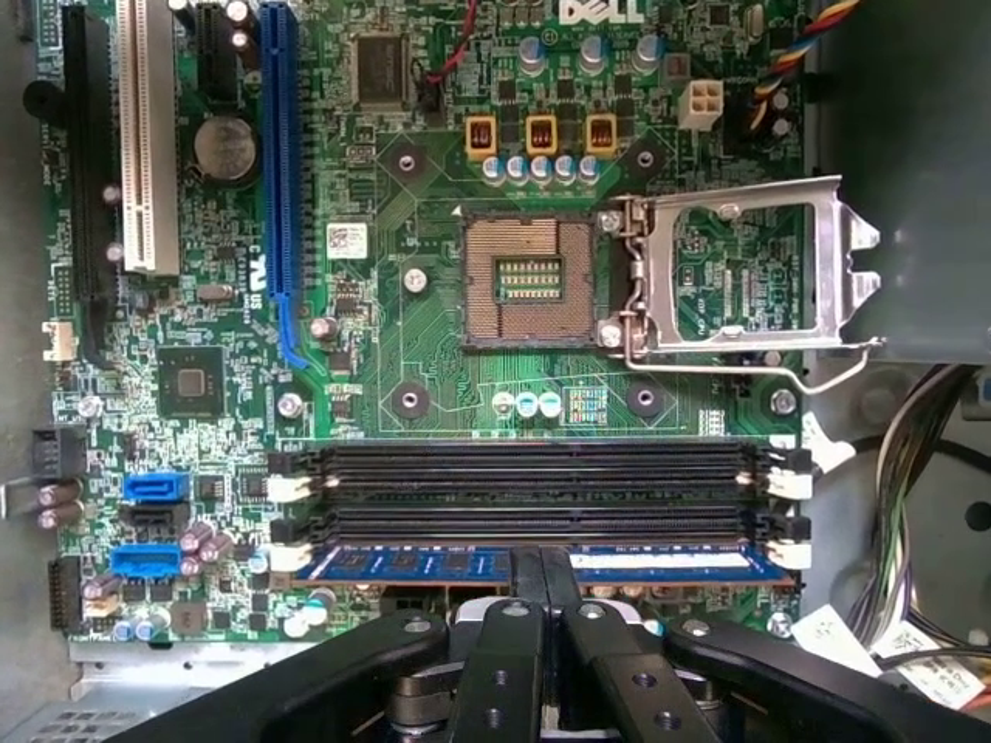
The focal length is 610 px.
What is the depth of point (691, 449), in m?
0.192
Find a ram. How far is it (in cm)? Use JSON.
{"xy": [404, 565], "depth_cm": 17.5}
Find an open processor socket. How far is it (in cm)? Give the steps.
Position in the image: (530, 280)
Endpoints: (528, 215), (528, 347)
Apparent span = 347 - 215 = 132 px
Physical span ≈ 4.2 cm
Distance from the camera = focal length · physical span / apparent span = 610 · 4.2 / 132 = 19.4 cm
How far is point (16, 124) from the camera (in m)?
0.192
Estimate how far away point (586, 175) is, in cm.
18.8
